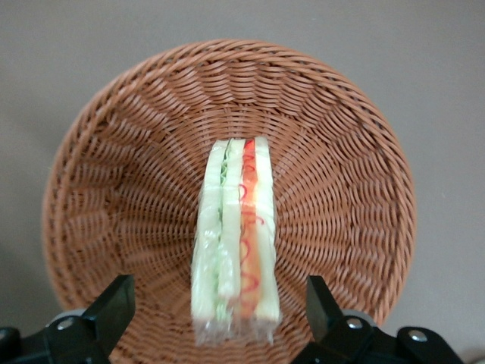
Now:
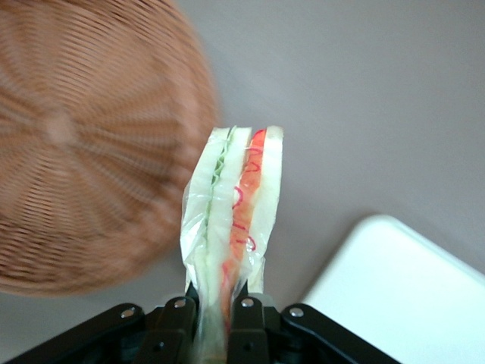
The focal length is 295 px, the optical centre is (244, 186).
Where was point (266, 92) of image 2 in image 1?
[426, 227]
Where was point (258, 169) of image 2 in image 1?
moved
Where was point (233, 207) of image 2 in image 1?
moved
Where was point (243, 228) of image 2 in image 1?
moved
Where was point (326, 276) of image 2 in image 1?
out of view
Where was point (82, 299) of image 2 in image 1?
out of view
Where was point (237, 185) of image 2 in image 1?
moved
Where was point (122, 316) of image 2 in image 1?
on the gripper
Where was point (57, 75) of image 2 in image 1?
hidden
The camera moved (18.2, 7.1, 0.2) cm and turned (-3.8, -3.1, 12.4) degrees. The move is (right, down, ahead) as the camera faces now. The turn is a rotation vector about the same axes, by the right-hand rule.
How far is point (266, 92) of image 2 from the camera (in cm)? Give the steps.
In image 1: (426, 227)
Lens distortion: small
Corrected for the turn = (426, 227) rotated by (3.8, 3.1, -12.4) degrees = (451, 165)
Disparity in x = 451 − 266 = 185 px
Pixels from centre = 451 − 244 = 207 px
Depth = (focal length × move right − pixels from centre × move ahead) / disparity = (295 × 18.2 − 207 × 0.2) / 185 = (5369 − 41.4) / 185 = 5327.6 / 185 = 28.8 cm
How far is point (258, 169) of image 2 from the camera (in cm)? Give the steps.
In image 1: it moved, so can't triangulate
Estimated depth ≈ 17.2 cm
